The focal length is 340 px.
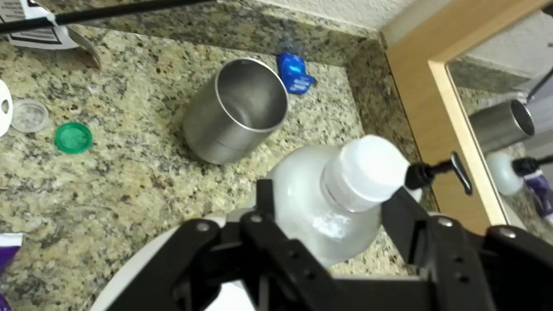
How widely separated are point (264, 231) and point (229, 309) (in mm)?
287

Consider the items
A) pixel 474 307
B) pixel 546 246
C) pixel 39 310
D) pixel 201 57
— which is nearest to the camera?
pixel 474 307

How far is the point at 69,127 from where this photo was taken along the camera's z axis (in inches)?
13.15

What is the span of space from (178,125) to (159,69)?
7.7 centimetres

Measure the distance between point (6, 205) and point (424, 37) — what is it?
0.511m

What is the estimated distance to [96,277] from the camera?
0.302 meters

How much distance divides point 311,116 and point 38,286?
396mm

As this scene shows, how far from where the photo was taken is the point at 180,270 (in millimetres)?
93

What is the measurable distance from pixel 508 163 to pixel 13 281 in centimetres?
63.6

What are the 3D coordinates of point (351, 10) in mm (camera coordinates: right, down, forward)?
(108, -209, 498)

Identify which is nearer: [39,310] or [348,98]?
[39,310]

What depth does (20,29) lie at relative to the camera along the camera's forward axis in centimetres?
27.5

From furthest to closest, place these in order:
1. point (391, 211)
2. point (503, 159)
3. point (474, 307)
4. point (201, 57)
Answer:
1. point (503, 159)
2. point (201, 57)
3. point (391, 211)
4. point (474, 307)

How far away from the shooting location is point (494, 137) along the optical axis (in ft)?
1.750

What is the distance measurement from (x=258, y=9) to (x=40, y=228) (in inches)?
13.47

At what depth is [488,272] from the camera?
11.7 centimetres

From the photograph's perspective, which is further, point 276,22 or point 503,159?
point 503,159

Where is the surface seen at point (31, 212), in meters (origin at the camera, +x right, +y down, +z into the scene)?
(-0.213, 0.049, 0.293)

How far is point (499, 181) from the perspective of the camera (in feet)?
1.720

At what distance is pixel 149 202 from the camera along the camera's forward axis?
0.351 meters

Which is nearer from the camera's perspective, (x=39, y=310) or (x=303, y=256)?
(x=303, y=256)

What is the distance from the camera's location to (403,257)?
0.143 m

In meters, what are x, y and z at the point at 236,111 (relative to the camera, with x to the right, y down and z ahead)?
(-0.047, -0.052, 0.402)
